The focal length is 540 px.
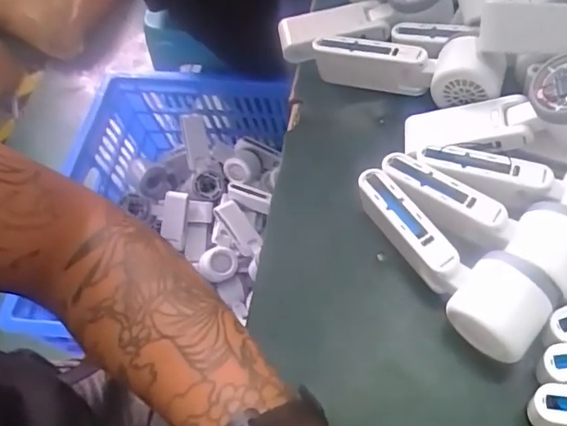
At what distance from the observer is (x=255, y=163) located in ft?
3.255

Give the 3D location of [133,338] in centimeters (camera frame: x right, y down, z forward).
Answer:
(-8.4, 7.2, 33.6)

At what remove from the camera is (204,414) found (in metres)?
0.307

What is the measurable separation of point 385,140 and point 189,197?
59.0 cm

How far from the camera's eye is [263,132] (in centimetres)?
100.6

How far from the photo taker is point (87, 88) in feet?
4.785

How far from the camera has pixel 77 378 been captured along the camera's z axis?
50.6cm

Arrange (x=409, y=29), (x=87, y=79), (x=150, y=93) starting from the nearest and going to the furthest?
(x=409, y=29), (x=150, y=93), (x=87, y=79)

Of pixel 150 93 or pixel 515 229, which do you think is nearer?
pixel 515 229

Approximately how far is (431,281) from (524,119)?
0.476 ft

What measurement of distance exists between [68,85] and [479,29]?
1.283m

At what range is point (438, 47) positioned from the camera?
17.31 inches

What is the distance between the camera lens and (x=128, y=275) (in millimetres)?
353

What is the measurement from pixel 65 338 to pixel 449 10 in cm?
64.7

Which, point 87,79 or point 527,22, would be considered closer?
point 527,22

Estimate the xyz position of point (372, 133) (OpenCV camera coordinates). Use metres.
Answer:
(0.078, -0.070, 0.461)

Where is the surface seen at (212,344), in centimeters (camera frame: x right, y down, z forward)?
(-3.9, 7.6, 32.6)

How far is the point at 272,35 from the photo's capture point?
83.5 cm

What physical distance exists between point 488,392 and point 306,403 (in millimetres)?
129

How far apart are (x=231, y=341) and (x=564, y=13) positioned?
0.336 meters

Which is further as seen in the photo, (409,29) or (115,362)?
(409,29)

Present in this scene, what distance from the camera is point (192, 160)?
98.8cm

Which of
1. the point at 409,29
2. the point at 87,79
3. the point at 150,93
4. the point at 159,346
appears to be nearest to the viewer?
the point at 159,346
